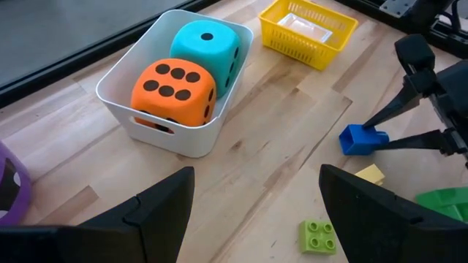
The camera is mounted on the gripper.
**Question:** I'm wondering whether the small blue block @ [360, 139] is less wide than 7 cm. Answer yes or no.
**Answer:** Yes.

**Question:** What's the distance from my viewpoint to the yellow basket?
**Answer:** 40.0 cm.

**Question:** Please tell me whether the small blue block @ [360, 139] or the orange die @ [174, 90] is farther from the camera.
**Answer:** The small blue block.

